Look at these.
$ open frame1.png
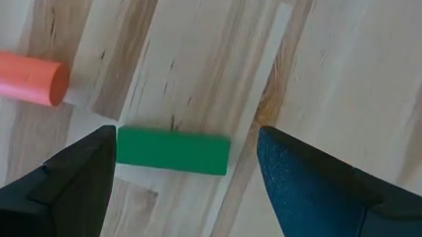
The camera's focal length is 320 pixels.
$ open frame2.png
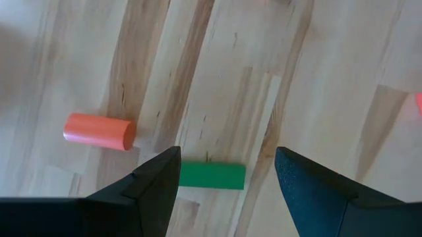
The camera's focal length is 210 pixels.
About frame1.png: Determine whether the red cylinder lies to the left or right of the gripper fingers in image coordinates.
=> Left
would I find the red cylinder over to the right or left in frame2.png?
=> Left
